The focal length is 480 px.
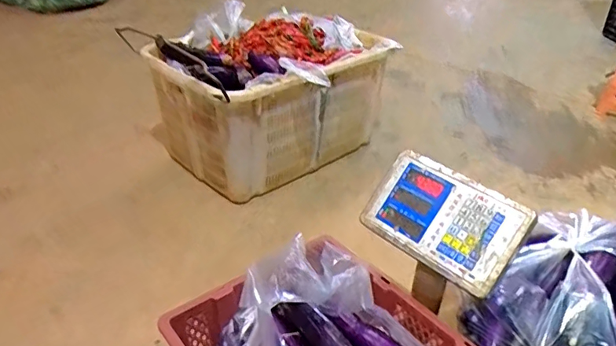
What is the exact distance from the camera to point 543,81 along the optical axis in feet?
6.72

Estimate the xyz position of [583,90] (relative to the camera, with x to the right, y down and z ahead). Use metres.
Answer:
(1.123, -0.335, 1.956)

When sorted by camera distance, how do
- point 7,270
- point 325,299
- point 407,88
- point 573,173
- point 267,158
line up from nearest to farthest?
1. point 325,299
2. point 7,270
3. point 267,158
4. point 573,173
5. point 407,88

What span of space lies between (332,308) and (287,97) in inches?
27.30

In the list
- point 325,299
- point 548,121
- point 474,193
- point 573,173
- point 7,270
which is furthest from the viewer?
point 548,121

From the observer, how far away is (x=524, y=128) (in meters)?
1.75

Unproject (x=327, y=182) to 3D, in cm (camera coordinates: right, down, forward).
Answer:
(5.6, 2.9, 140.2)

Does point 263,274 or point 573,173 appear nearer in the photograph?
point 263,274

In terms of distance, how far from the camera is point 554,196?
1392 millimetres

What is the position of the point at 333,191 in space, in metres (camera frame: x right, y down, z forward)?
(0.073, 0.053, 1.368)

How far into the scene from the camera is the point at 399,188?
0.79 meters

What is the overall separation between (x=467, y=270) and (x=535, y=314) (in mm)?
130

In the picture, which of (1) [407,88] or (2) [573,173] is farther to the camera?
(1) [407,88]

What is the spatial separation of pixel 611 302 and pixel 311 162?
890mm

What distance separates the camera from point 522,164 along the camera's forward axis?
5.078 feet

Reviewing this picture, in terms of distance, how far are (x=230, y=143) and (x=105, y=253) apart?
401mm

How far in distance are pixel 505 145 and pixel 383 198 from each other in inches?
40.96

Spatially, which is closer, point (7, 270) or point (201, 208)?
point (7, 270)

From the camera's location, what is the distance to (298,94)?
1.23 metres

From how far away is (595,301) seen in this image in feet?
2.22

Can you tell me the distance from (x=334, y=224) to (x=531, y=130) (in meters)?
0.94

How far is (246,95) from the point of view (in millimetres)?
1102

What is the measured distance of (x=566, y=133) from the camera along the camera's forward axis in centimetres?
170.6
